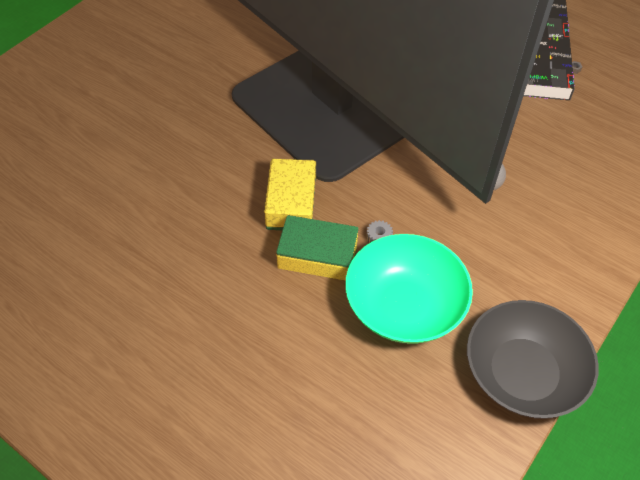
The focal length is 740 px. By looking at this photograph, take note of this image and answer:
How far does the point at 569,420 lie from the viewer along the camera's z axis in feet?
5.53

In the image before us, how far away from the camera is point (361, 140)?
0.98 m

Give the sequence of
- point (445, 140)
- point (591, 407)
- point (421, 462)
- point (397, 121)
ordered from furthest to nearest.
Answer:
point (591, 407) > point (397, 121) > point (445, 140) > point (421, 462)

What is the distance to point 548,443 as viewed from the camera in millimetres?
1655

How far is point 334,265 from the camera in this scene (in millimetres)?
844

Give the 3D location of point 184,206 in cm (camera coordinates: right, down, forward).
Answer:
(-16.9, -4.2, 92.6)

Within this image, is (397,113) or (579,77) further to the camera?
(579,77)

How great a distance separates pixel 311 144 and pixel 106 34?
384 mm

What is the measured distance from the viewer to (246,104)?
1016 millimetres

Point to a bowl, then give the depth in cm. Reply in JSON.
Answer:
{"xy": [533, 358], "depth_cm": 80.5}

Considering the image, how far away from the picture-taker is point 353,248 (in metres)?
0.85

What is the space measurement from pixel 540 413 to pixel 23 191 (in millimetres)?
669

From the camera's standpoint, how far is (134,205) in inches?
36.46

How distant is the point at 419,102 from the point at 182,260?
330 millimetres

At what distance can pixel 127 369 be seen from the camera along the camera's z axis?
79.8cm

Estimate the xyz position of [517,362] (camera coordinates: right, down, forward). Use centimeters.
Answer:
(21.3, 13.2, 80.2)

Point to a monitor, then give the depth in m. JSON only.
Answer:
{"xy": [402, 75], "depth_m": 0.823}

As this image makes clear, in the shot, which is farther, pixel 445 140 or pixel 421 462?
pixel 445 140

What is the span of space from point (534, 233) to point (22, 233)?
0.62 m
